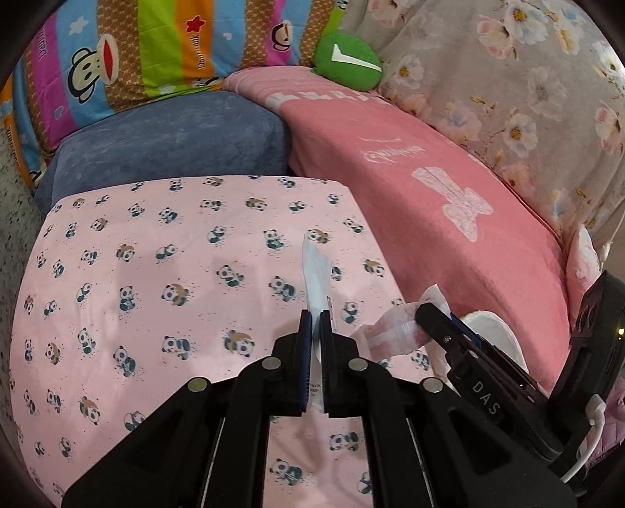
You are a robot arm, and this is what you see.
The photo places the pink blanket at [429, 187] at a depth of 49.5 centimeters.
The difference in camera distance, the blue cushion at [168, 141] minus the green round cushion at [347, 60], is -39.4 centimeters.
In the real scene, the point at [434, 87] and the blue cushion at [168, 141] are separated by 104.7 centimeters, point to point.
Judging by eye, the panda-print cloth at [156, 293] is 25.0 centimeters from the camera.
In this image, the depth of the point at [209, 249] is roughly 31.0 centimeters.
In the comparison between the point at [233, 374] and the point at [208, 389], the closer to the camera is the point at [208, 389].
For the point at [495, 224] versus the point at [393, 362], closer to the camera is the point at [393, 362].
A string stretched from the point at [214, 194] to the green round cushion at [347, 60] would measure 99.3 centimeters.
